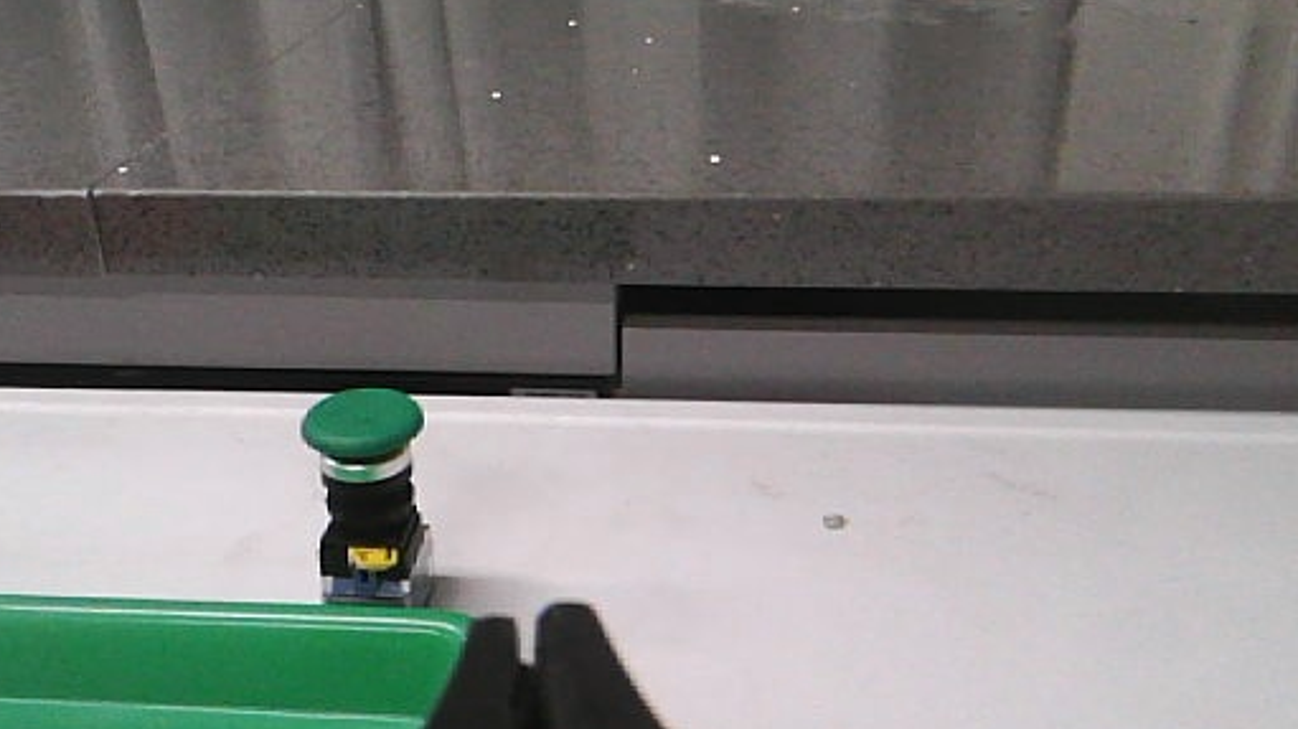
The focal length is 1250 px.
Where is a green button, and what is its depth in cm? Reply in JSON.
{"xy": [361, 425], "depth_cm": 38.6}
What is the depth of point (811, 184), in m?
0.512
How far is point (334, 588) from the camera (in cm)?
40.3
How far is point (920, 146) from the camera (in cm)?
55.4
